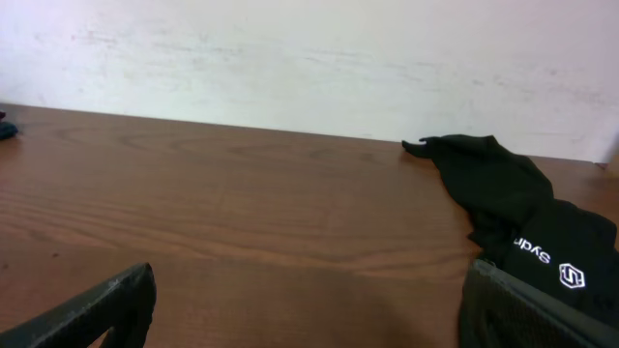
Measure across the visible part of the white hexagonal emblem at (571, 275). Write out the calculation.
Physical size ≈ 2.2 cm
Opposite edges: (560, 275), (584, 275)
Apparent size = 584 - 560 = 24 px
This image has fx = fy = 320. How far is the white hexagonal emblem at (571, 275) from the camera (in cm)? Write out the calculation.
Depth = focal length × physical size / apparent size = 320 × 2.2 / 24 = 29.3 cm
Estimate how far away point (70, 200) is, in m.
0.383
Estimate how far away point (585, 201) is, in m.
0.477
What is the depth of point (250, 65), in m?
0.561
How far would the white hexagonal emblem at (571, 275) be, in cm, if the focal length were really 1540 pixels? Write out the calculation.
Depth = focal length × physical size / apparent size = 1540 × 2.2 / 24 = 141.2 cm
